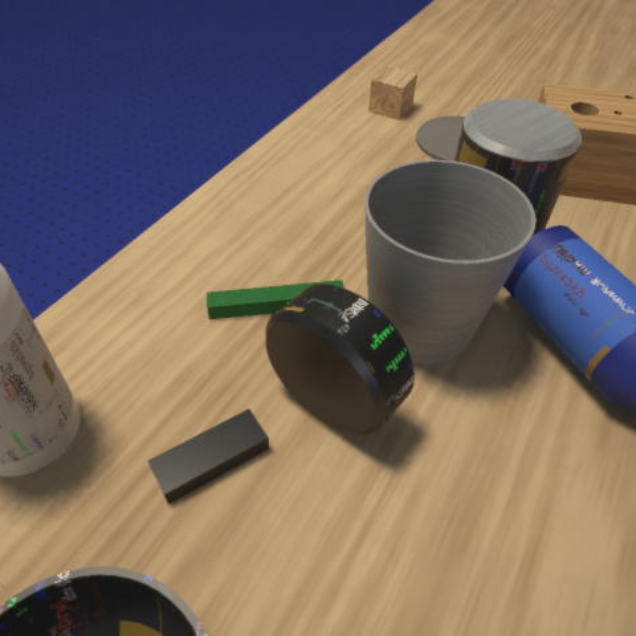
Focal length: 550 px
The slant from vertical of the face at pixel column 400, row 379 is 21 degrees.
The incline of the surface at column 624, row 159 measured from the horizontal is 90 degrees.
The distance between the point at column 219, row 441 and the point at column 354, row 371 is 9.3 cm.
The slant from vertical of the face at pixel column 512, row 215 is 6 degrees.
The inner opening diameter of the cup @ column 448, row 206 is 9.0 cm.
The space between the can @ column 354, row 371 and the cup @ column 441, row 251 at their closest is 2.7 cm.
